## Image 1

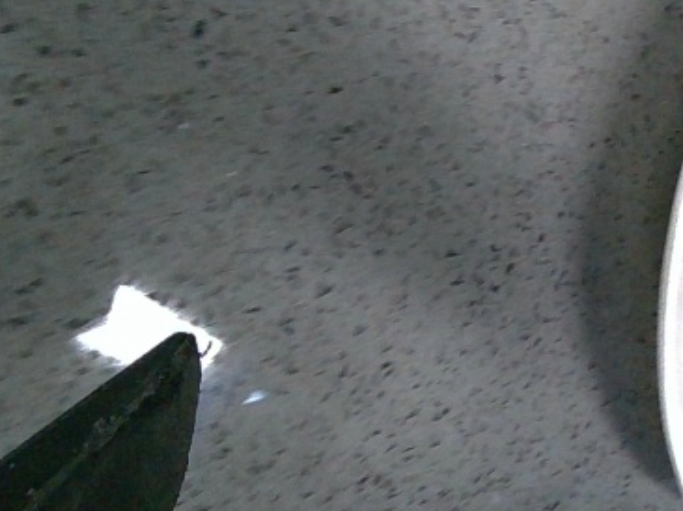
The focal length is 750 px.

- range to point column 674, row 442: 175 mm
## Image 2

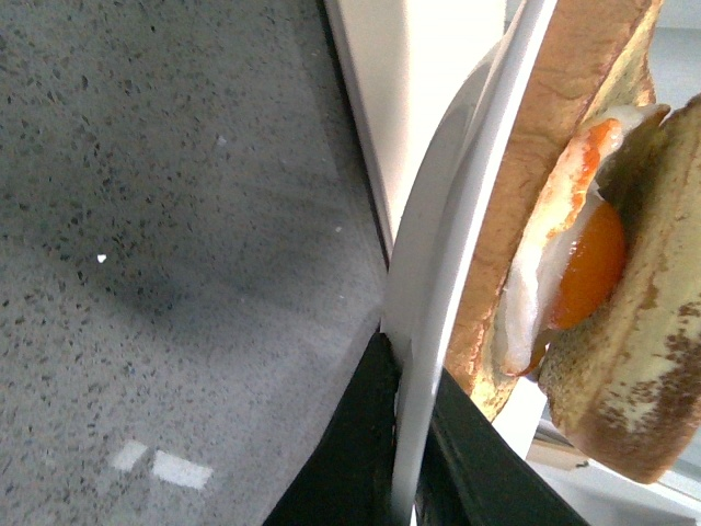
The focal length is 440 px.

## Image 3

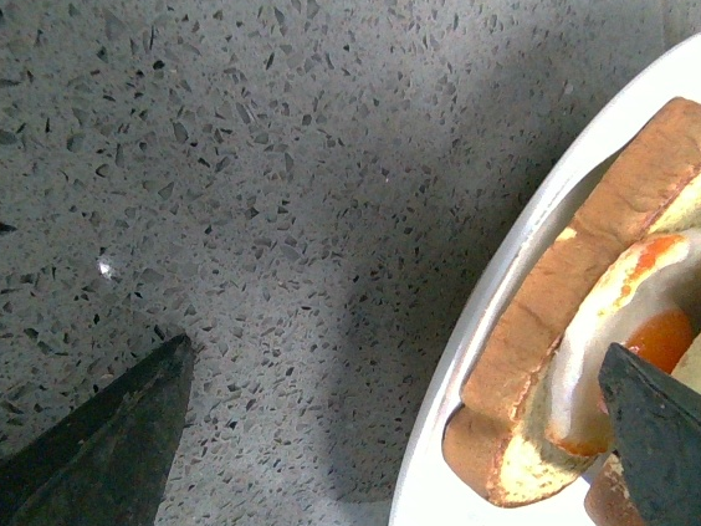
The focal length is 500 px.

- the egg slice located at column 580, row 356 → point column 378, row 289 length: 61 mm
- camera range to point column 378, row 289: 124 mm
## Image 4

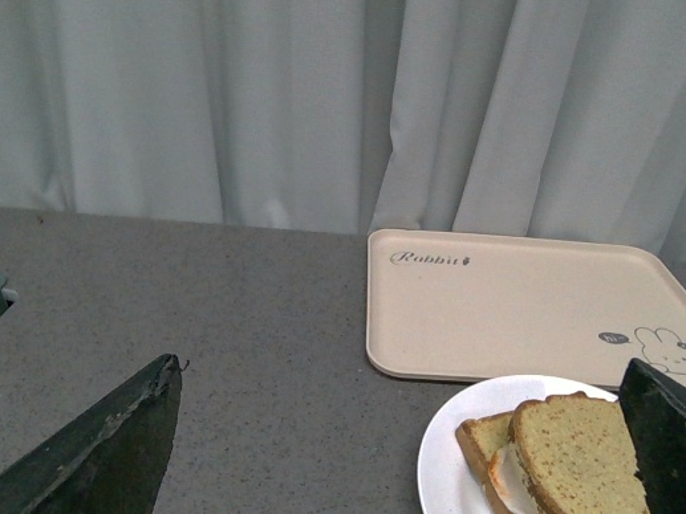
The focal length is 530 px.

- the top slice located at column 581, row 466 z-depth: 330 mm
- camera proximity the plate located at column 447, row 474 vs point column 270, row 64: the plate located at column 447, row 474
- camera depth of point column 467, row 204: 668 mm
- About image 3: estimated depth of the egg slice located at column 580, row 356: 137 mm
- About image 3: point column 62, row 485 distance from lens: 62 mm
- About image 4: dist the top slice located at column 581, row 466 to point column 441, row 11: 444 mm
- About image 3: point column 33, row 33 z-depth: 66 mm
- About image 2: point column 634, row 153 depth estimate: 137 mm
